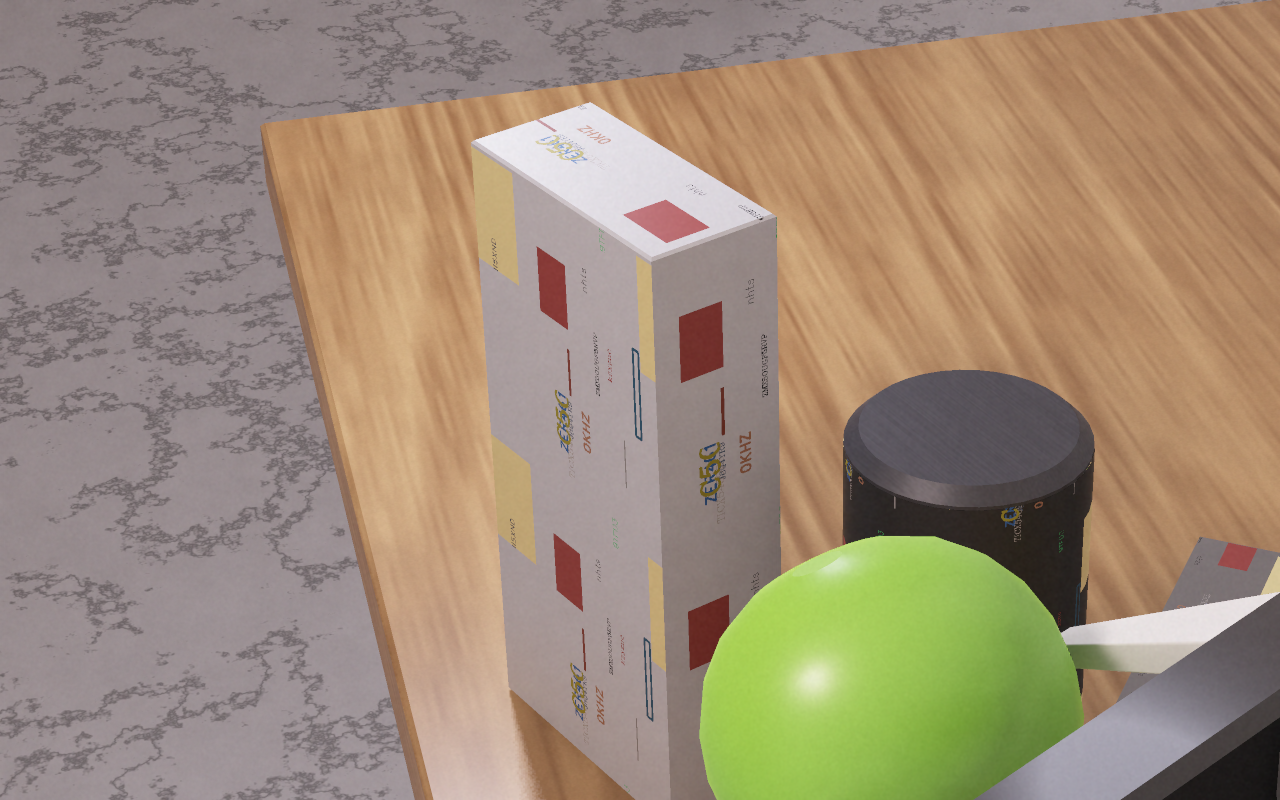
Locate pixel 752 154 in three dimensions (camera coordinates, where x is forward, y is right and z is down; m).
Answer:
(1.217, 0.045, -0.098)

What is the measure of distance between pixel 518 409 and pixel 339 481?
0.744 ft

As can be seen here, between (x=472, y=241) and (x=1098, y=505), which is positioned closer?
(x=1098, y=505)

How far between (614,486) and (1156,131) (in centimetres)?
47.5

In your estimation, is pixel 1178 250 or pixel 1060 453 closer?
pixel 1060 453

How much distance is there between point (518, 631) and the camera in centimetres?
89.8

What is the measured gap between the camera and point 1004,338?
3.562ft

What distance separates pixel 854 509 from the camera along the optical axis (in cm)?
80.5

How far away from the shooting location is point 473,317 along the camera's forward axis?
1112 millimetres

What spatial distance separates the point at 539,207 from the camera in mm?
802

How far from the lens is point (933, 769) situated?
0.451m

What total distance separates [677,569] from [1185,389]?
0.988ft

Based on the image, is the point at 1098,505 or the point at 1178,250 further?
the point at 1178,250

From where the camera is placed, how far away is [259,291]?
269.4cm

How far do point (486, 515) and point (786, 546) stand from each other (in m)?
0.100

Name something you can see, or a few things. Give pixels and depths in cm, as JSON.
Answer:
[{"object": "box", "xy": [625, 430], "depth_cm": 80.2}]

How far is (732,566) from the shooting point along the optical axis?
82.6cm

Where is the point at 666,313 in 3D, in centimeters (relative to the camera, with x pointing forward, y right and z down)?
(77.3, 0.7, -2.2)
